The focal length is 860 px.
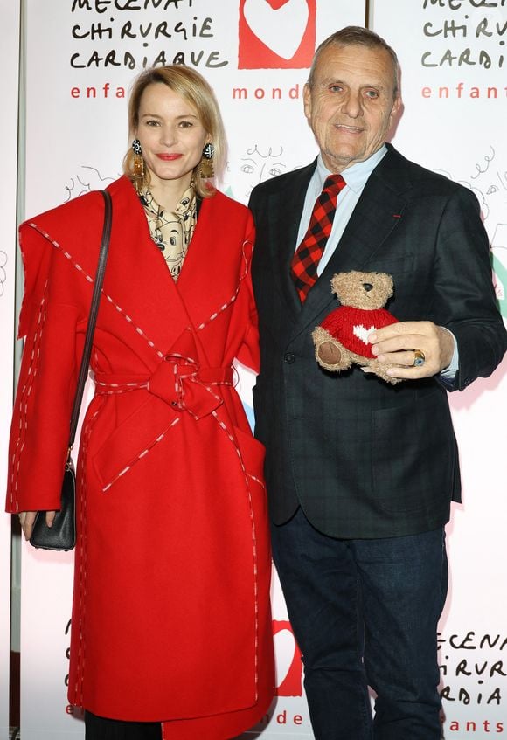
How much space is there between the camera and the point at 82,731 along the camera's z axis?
302 centimetres

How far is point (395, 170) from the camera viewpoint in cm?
216

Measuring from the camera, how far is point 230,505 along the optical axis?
2094 mm

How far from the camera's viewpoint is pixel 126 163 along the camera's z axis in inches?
86.1

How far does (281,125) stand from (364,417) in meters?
1.24

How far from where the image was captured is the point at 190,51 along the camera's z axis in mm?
2850

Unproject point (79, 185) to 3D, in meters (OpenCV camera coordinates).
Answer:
(-0.59, -0.62, 2.90)

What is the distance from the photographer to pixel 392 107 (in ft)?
7.27

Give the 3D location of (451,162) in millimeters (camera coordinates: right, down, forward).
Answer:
(657, -687, 2848)

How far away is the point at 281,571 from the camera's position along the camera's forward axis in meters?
2.31

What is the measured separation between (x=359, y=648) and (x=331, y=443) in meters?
0.64

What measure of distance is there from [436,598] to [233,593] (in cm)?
51

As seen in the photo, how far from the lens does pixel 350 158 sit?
2158mm

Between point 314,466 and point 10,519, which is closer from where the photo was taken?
point 314,466

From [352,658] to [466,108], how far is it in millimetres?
1767

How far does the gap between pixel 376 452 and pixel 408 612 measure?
15.9 inches

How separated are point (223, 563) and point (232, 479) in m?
0.20

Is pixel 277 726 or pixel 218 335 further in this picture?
pixel 277 726

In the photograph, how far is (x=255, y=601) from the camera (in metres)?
2.11

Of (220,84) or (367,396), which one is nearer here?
(367,396)

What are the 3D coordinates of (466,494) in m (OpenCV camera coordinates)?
(0.72, 0.42, 2.92)
